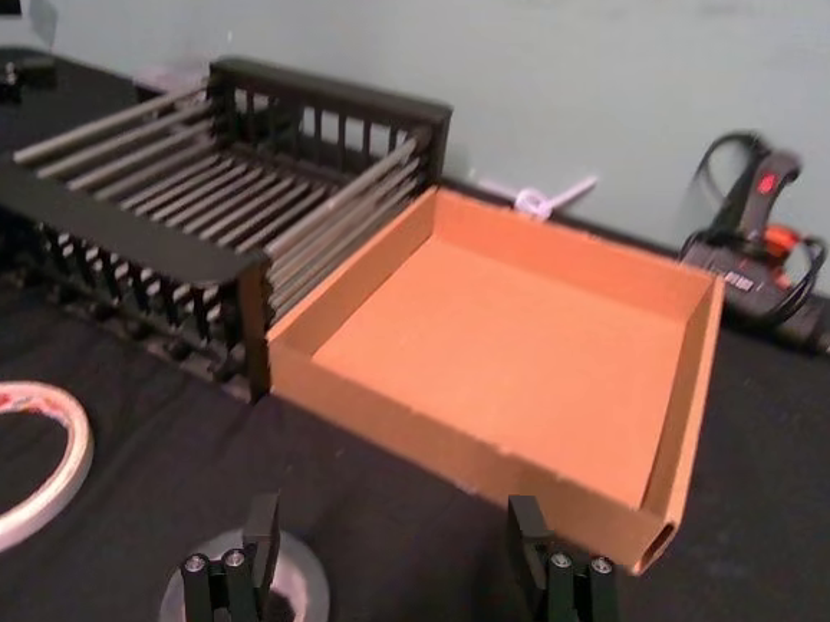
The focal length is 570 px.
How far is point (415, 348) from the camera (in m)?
0.34
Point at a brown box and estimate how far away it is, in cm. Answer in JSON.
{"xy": [524, 356], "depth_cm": 34.0}
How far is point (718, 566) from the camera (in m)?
0.24
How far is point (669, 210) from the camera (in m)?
0.43
